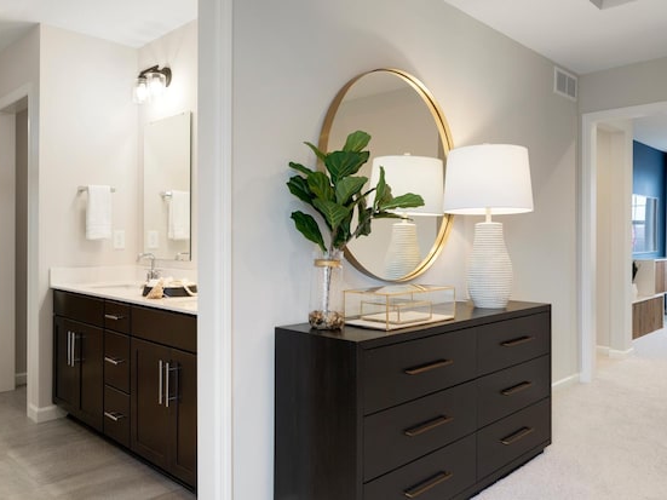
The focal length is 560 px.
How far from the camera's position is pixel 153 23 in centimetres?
341

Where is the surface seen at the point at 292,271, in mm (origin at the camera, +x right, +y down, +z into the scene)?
(-168, 89, 2277)

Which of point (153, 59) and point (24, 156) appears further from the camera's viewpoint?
point (24, 156)

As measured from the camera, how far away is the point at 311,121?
2.35 metres

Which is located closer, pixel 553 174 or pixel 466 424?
pixel 466 424

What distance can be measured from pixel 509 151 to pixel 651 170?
6423 millimetres

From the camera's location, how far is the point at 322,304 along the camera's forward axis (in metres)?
2.20

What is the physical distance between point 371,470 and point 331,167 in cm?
110

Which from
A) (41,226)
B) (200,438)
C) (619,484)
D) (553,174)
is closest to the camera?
(200,438)

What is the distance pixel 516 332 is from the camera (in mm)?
2704

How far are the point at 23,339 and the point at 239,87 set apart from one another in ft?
10.9

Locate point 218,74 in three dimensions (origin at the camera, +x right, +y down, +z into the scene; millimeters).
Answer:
(-418, -638, 2033)

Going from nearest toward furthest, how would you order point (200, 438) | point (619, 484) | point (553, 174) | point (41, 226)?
point (200, 438), point (619, 484), point (41, 226), point (553, 174)

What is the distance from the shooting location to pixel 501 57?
359 centimetres

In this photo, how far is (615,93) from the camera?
4.22 m

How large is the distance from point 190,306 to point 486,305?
145cm

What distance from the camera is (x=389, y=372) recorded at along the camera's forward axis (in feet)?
6.53

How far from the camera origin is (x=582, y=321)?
436 centimetres

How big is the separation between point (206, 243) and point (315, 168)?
59 centimetres

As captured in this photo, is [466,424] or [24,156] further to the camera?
[24,156]

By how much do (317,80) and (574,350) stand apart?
3.12 meters

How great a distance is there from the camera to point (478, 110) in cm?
340

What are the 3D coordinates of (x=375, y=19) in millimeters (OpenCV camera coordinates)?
(203, -1102, 2670)
